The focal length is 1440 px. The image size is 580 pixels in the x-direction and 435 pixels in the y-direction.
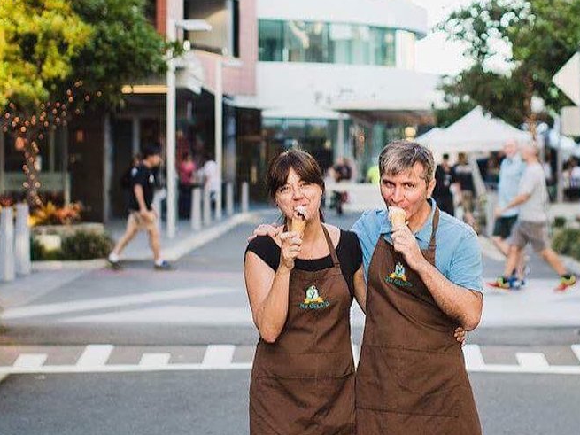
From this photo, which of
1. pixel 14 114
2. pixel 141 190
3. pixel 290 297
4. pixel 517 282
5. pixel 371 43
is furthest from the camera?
pixel 371 43

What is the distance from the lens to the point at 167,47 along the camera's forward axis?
84.8 ft

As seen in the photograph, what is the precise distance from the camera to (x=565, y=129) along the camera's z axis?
70.8 feet

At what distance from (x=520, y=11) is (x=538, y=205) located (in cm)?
2484

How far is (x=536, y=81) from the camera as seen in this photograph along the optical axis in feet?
132

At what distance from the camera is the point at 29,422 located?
29.6 feet

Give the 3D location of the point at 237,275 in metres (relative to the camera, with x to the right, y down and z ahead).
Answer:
(-0.74, 0.82, 20.51)

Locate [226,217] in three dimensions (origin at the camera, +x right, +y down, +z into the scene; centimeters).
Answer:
(-185, 0, 4206)

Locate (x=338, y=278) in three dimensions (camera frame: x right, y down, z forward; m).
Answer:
(0.16, 0.20, 4.83)

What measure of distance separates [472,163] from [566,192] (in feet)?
27.1

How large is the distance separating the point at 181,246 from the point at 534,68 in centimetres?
1111

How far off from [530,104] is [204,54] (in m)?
14.2

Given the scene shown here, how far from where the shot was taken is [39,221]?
79.5 ft

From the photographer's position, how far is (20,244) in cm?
1981

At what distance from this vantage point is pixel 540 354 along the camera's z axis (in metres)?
11.8

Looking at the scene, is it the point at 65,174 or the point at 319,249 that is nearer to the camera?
the point at 319,249

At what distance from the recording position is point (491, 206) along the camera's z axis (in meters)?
30.4

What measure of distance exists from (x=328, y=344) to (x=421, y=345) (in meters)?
0.31

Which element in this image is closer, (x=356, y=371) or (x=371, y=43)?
(x=356, y=371)

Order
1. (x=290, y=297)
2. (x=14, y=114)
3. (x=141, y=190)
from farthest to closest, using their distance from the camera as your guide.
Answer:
(x=14, y=114) > (x=141, y=190) > (x=290, y=297)

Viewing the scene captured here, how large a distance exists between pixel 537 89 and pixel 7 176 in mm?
14917

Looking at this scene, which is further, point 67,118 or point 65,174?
point 65,174

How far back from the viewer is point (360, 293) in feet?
16.1
